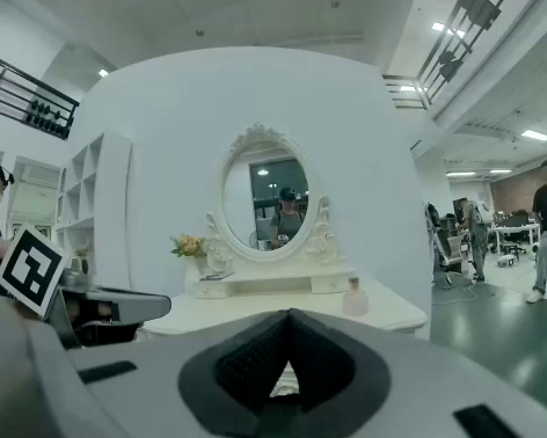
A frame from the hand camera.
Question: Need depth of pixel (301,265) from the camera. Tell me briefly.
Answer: About 77.5 centimeters from the camera.

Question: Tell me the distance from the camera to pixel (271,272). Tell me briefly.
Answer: 76.4 centimeters, roughly.

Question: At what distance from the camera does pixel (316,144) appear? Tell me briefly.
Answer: Looks like 83.5 centimeters.

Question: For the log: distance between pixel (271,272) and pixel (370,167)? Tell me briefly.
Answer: Roughly 69.9 centimeters.

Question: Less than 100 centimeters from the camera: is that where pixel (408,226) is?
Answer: yes

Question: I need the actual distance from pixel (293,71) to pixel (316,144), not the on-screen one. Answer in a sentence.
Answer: That's roughly 56.5 centimeters.

